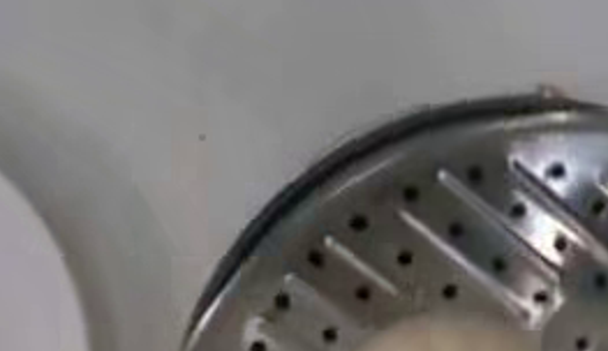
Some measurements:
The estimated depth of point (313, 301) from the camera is 321 mm.
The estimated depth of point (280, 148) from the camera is 462 mm.
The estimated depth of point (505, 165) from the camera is 311 mm.
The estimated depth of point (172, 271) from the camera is 475 mm.
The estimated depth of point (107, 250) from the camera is 474 mm.
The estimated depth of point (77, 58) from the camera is 457 mm.
